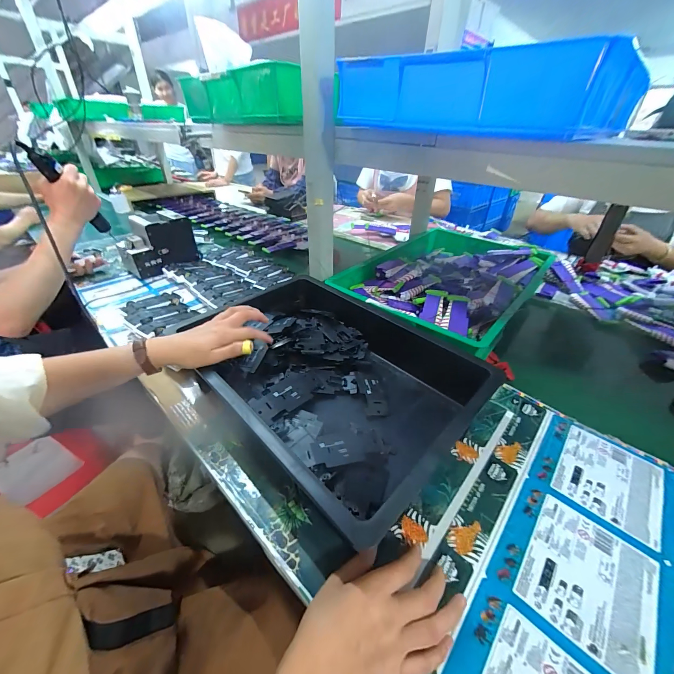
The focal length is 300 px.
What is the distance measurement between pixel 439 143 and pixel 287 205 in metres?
1.048

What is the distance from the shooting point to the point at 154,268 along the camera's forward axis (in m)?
0.870

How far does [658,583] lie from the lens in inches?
11.96

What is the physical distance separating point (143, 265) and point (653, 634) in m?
1.134

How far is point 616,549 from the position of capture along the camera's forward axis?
0.326 meters

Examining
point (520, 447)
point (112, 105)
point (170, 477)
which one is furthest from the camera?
point (112, 105)

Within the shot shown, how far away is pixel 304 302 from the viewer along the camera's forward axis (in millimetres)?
668

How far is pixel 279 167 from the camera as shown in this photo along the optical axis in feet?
5.956

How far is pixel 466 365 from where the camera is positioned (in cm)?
45.3

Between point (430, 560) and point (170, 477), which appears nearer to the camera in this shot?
point (430, 560)

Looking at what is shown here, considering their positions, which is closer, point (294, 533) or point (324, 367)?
point (294, 533)

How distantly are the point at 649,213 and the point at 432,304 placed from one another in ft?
2.585

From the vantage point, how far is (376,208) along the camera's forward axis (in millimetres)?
1345

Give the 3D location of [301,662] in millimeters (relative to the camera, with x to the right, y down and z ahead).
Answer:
(-29, 267, 246)

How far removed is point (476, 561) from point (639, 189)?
0.432 metres

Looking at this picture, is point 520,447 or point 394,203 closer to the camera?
point 520,447

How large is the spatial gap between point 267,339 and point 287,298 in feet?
0.711

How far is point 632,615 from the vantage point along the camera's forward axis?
0.933 ft

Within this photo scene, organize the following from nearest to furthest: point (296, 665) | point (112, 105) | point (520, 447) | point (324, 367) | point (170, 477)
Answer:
point (296, 665)
point (520, 447)
point (324, 367)
point (170, 477)
point (112, 105)

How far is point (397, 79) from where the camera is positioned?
410mm

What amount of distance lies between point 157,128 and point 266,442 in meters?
1.290

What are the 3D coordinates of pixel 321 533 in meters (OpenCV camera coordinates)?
(-0.018, 0.226, 0.344)

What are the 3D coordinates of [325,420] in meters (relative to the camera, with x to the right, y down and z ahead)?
(-0.017, 0.126, 0.449)
